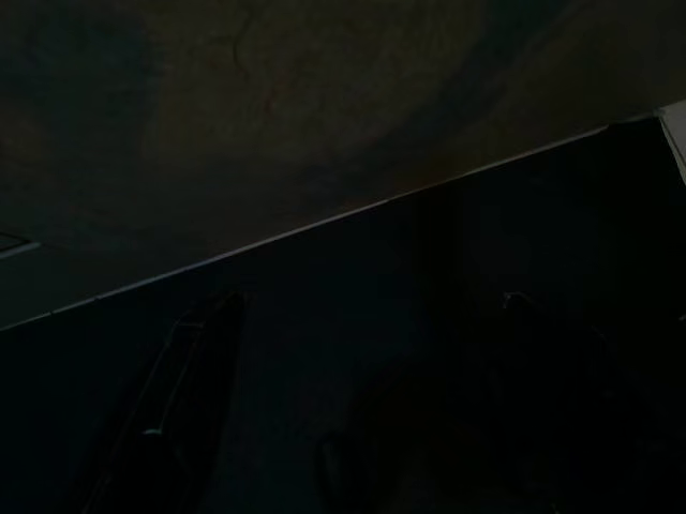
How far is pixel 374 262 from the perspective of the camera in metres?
0.719

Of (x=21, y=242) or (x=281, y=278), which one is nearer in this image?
(x=21, y=242)

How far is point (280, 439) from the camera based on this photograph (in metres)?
0.674

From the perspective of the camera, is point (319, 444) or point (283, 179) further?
point (319, 444)

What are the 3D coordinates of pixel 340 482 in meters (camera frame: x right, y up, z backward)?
(-0.005, -0.347, -0.659)

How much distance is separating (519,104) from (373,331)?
0.397 metres

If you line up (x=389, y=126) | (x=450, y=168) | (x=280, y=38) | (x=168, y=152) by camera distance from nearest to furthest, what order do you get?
(x=280, y=38), (x=168, y=152), (x=389, y=126), (x=450, y=168)

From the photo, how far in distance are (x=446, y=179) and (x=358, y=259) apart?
19.1cm

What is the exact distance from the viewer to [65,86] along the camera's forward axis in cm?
22.9

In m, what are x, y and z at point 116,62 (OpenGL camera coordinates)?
(-0.117, 0.099, -0.224)

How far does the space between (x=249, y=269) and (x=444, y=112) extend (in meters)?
0.420

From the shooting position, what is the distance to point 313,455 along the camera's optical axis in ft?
2.192

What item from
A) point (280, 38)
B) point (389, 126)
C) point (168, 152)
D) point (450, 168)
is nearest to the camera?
point (280, 38)

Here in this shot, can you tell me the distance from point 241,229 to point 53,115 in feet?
1.130

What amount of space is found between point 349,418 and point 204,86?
556 millimetres

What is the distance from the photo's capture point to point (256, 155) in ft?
1.243

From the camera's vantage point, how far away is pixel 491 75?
0.377m

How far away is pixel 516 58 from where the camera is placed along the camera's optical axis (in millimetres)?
361

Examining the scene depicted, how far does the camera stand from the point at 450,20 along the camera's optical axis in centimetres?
28.3

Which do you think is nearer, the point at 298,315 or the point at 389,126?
the point at 389,126

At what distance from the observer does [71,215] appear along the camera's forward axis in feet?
1.236

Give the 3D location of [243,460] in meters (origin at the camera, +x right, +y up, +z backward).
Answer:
(-0.154, -0.320, -0.671)

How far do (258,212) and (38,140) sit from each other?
11.46 inches
